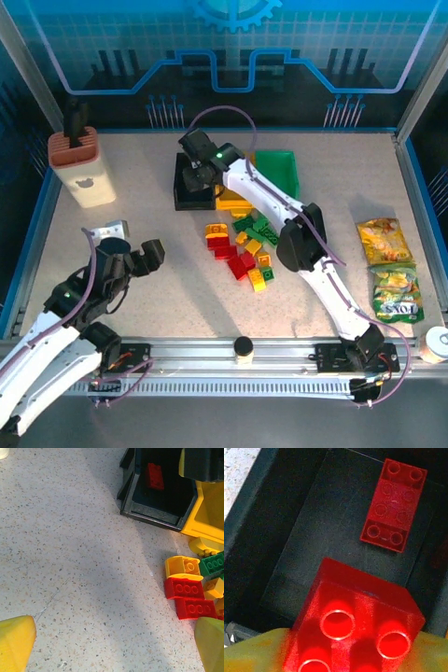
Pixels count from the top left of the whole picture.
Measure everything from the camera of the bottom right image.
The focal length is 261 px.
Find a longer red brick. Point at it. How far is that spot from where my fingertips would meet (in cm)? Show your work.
Where the fingertips would meet: at (344, 641), depth: about 9.3 cm
Longer red brick: at (394, 505), depth: about 18.4 cm
Ahead = object depth - fingertip depth = 18.4 - 9.3 = 9.1 cm
Right of the fingertips: about 3.7 cm
Down from the fingertips: about -6.3 cm
Distance = sqrt(ahead^2 + right^2 + down^2) = sqrt(9.1^2 + 3.7^2 + (-6.3)^2) = 11.7 cm
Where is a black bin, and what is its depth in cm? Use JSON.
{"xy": [243, 539], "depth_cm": 13.7}
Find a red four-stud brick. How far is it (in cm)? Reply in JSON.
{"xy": [352, 639], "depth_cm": 7.5}
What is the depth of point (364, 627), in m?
0.074
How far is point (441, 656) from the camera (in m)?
0.069
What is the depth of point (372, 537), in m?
0.185
